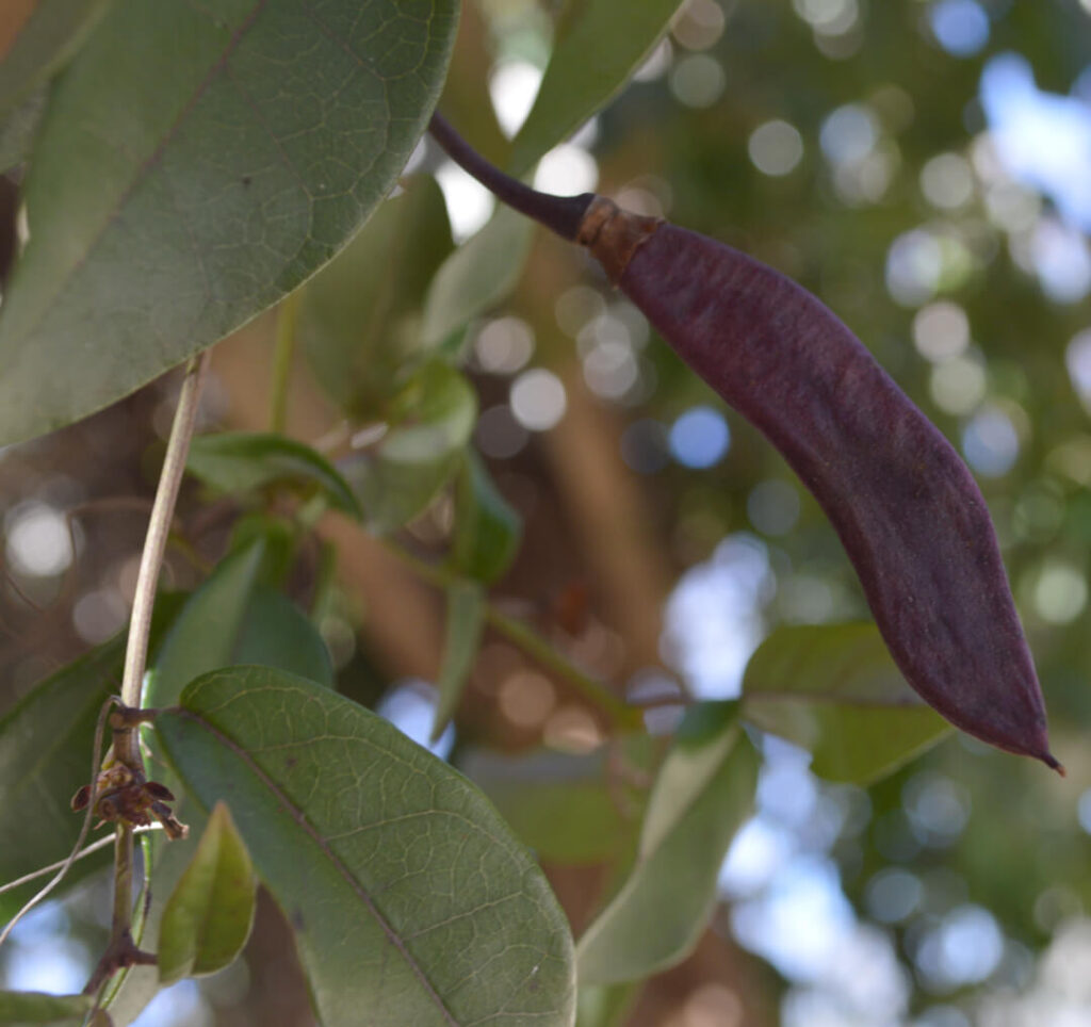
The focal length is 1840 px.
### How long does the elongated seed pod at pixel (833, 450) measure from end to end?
9.3 cm

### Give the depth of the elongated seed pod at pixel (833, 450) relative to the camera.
19.4 cm

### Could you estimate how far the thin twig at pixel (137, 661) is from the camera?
19.2 cm

